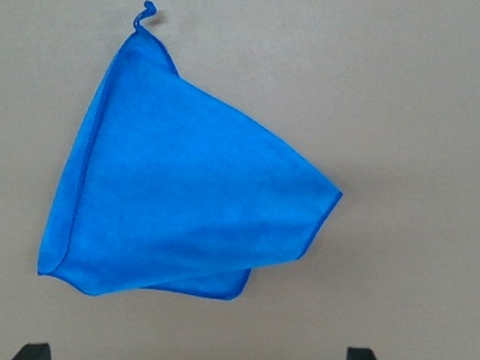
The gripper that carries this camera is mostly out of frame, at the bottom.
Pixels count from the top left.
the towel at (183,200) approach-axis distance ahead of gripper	388 millimeters
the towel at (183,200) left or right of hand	Left
